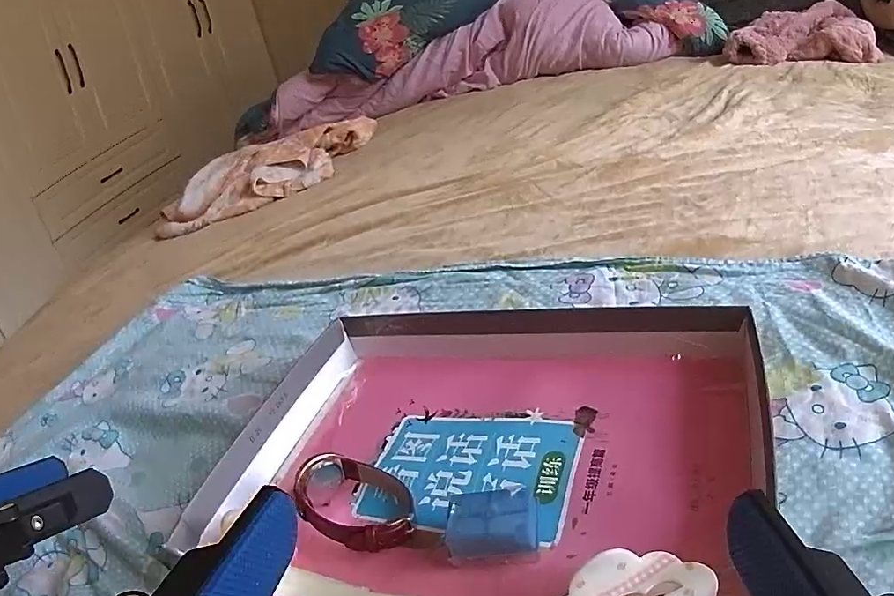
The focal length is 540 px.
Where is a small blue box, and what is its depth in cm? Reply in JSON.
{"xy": [489, 524], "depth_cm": 23.8}
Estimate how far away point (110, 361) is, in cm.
53.2
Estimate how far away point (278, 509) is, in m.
0.10
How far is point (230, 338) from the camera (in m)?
0.50
